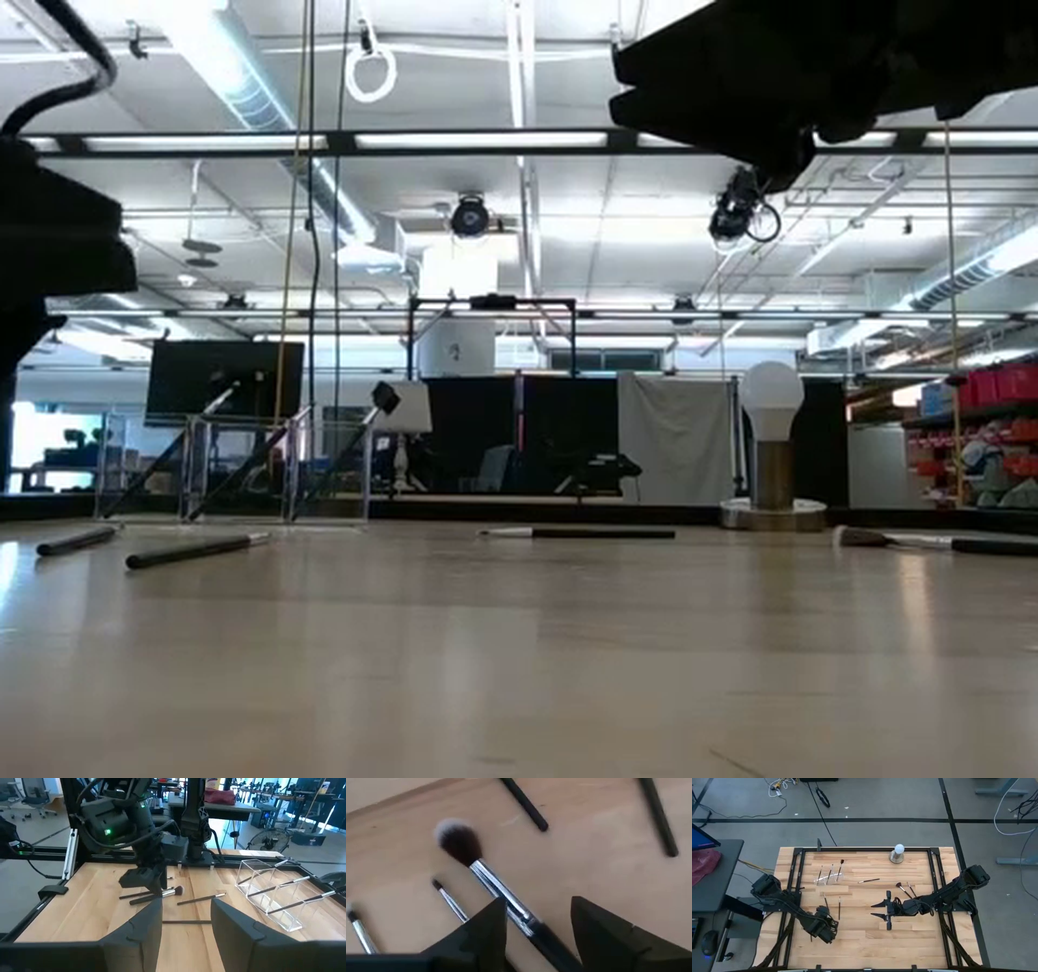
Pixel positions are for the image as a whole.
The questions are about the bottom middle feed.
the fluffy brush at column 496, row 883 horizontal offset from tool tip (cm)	left by 2.2
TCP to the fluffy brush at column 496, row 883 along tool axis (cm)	1.6
